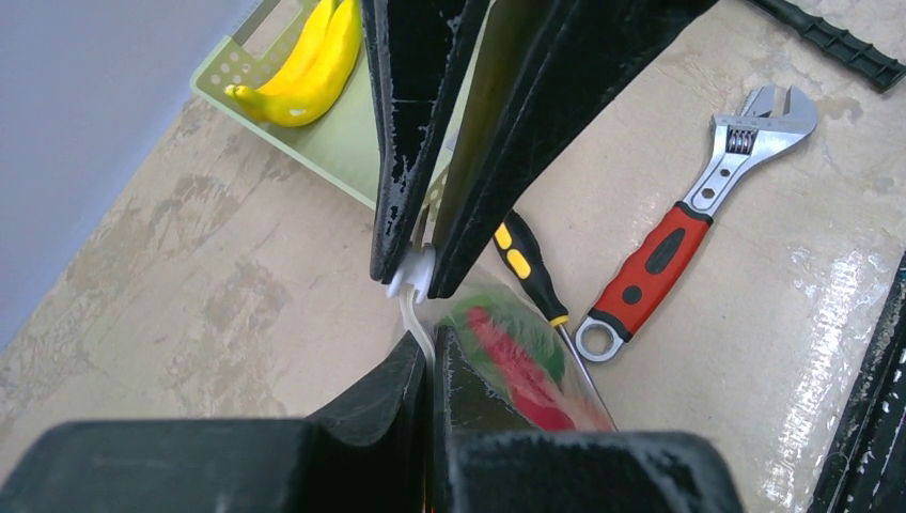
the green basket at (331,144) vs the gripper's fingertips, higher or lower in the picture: higher
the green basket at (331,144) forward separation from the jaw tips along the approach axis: 31.5 centimeters
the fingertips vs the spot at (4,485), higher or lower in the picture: higher
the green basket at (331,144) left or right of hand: left
